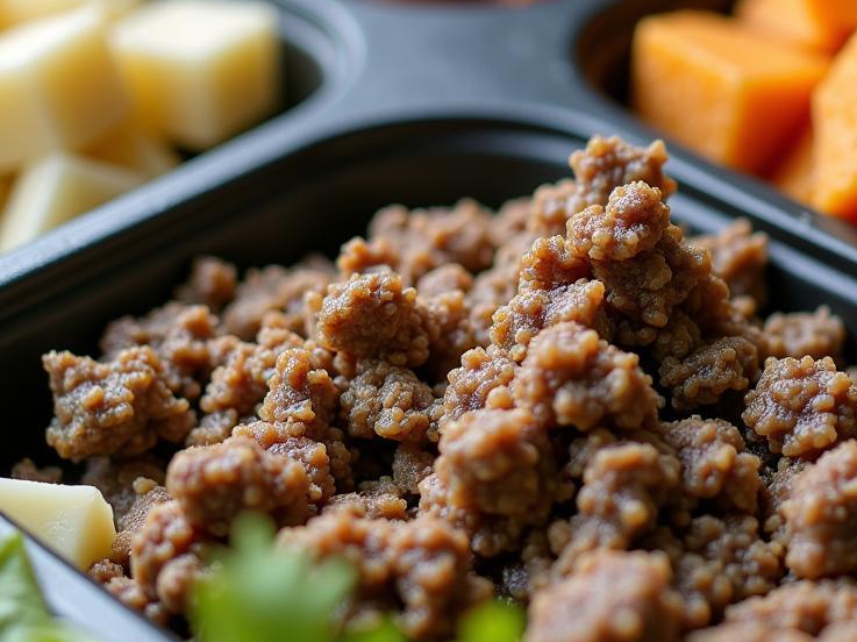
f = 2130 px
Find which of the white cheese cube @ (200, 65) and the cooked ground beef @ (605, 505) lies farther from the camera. the white cheese cube
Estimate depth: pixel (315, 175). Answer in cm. 24.8 centimetres
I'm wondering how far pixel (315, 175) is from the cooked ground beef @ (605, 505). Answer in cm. 7.8 centimetres
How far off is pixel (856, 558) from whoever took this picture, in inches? 7.3 inches
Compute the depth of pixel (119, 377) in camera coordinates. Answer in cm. 21.0 centimetres
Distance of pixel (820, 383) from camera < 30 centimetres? yep
